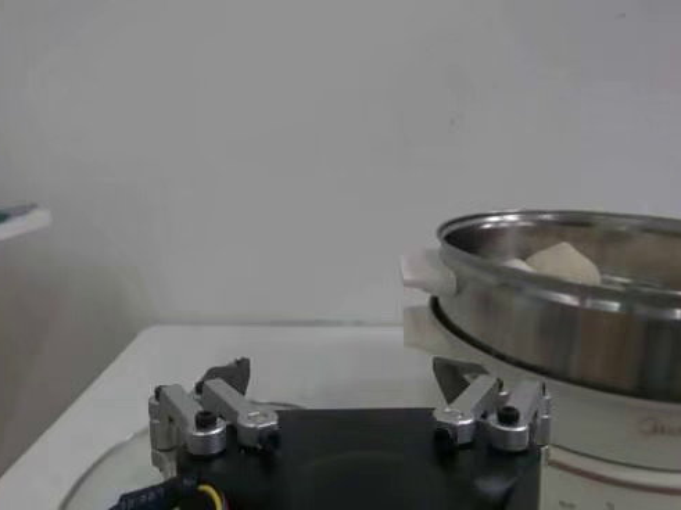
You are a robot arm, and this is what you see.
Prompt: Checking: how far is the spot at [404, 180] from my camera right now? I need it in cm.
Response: 70.4

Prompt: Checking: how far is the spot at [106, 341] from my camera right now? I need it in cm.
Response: 77.6

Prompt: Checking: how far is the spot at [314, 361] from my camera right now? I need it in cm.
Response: 64.7

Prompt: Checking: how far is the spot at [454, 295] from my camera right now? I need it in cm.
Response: 38.7

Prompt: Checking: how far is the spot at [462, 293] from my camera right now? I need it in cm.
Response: 37.4

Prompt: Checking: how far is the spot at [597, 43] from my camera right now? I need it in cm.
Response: 65.3

